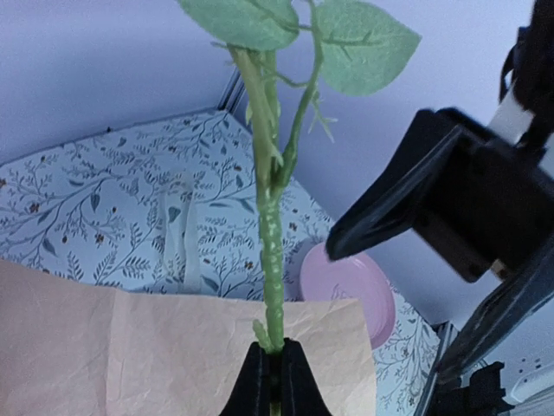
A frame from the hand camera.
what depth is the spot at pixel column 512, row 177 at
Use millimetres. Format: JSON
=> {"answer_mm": 99}
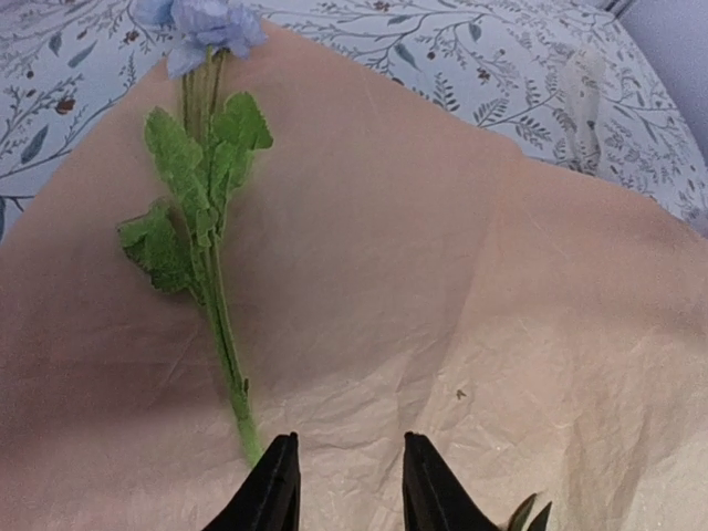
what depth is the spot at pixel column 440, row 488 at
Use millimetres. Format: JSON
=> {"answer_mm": 66}
